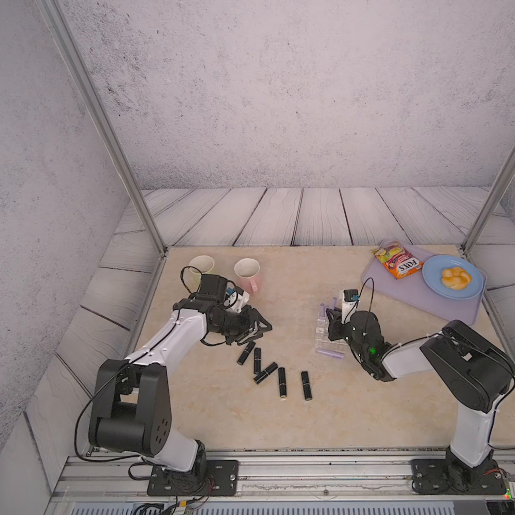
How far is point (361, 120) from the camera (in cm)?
91.2
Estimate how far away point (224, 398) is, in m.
0.87
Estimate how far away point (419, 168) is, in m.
1.02
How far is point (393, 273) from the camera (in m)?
1.13
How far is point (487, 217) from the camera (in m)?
1.13
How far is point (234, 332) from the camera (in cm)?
77.4
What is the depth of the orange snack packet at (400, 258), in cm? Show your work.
Physical span ≈ 14.1 cm
Edge pixels: (387, 244), (412, 273)
Span in pixels = √((412 − 387)² + (273 − 244)²) = 38 px
Focal length ≈ 320 px
Distance from the camera = focal length × physical span ÷ span in pixels = 320 × 14.1 ÷ 38 = 118.7 cm
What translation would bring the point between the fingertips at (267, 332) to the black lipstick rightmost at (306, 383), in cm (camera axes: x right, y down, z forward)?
10.5, 14.3, 1.8
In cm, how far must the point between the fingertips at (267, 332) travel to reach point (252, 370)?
13.6
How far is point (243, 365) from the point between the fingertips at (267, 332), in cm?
14.6
